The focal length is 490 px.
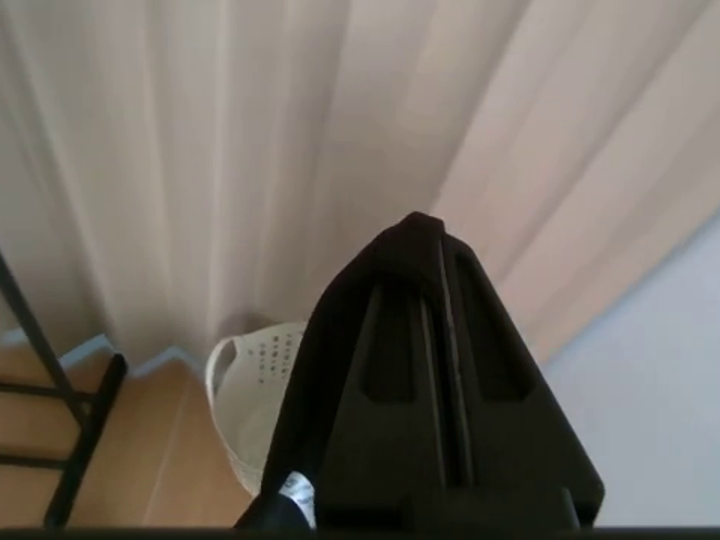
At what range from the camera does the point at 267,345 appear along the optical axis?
3.756ft

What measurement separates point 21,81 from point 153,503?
2.998 ft

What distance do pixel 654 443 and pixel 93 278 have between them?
1.050 metres

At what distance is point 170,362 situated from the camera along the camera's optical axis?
135.3 cm

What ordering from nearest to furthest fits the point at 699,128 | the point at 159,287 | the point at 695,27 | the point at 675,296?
1. the point at 695,27
2. the point at 699,128
3. the point at 675,296
4. the point at 159,287

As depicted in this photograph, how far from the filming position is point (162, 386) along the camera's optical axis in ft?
4.302

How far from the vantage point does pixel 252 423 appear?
1281mm

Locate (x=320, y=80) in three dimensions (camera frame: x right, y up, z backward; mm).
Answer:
(-50, 246, -637)

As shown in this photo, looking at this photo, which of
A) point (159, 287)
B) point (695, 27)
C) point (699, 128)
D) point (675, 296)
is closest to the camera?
point (695, 27)

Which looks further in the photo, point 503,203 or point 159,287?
point 159,287

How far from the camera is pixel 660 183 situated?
707 millimetres

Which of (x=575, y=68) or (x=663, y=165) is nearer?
(x=575, y=68)

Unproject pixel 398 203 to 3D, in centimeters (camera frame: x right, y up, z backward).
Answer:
(6.5, 10.9, -79.9)

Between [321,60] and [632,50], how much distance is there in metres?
0.372

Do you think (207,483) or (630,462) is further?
(207,483)

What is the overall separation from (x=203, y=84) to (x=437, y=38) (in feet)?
0.996

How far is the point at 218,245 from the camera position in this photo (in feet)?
2.920

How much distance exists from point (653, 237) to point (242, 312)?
0.843 m

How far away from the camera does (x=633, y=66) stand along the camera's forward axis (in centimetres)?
56.6

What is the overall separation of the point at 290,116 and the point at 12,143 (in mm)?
455

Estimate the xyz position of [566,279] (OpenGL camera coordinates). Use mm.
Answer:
(395, -18, -910)

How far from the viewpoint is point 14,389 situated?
48.11 inches

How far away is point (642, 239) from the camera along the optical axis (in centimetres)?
79.4
